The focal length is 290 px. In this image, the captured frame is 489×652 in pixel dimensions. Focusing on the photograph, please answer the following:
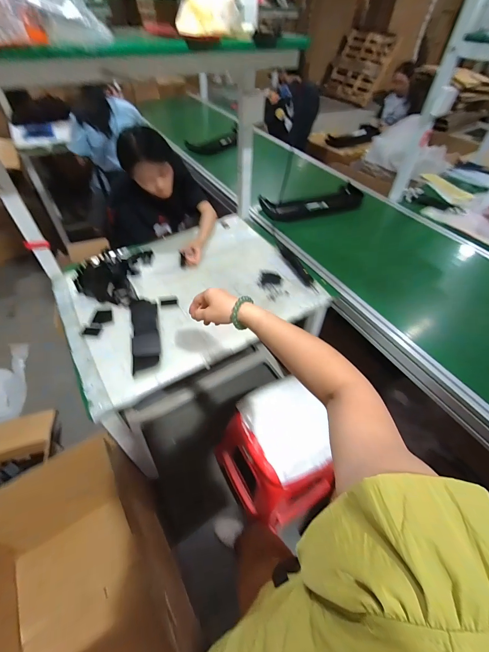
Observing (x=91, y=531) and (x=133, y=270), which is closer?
(x=133, y=270)

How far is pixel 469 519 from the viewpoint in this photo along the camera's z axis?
17.9 centimetres

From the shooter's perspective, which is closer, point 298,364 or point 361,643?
point 361,643

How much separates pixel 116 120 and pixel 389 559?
206.7 cm

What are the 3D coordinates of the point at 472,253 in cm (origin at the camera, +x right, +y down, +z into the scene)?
(91.6, -29.5, 115.8)

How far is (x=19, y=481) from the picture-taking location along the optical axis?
1051 mm

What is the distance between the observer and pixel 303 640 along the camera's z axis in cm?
19.0

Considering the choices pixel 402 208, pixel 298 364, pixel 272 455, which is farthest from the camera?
pixel 402 208

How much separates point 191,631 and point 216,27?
1477 mm

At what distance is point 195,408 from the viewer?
1475 mm

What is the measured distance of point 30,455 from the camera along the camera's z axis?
1349mm

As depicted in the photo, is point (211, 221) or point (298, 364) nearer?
point (298, 364)

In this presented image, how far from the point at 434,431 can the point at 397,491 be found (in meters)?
1.263

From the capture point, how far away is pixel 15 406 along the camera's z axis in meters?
1.557

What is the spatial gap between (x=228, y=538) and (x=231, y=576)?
108 mm

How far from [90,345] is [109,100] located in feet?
5.001

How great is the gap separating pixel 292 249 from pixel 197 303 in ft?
2.100

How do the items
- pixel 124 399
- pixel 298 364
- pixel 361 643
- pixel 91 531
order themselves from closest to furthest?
1. pixel 361 643
2. pixel 298 364
3. pixel 124 399
4. pixel 91 531

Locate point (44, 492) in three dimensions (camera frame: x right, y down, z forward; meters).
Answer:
(-0.723, 0.598, 1.091)

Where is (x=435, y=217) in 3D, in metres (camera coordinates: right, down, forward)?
(0.886, -0.505, 1.326)

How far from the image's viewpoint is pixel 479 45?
2.935 feet

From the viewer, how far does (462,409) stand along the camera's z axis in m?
0.743

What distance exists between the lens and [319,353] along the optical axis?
1.353 ft
